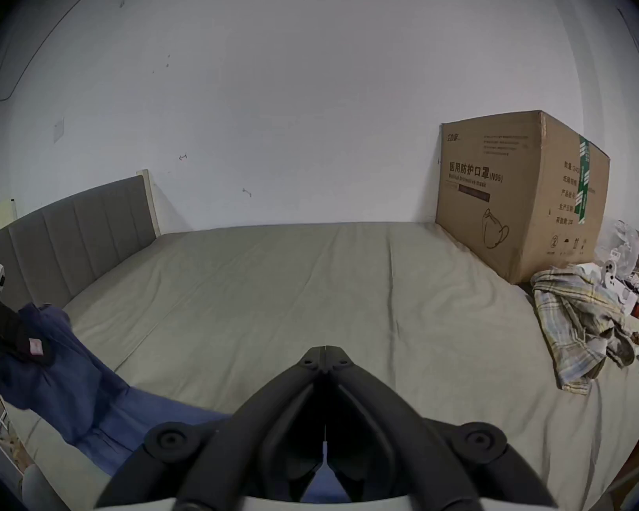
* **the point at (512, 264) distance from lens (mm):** 492
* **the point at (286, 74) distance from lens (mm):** 769
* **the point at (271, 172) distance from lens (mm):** 963
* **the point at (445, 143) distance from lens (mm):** 837
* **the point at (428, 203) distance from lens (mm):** 1005
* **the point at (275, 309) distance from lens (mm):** 464
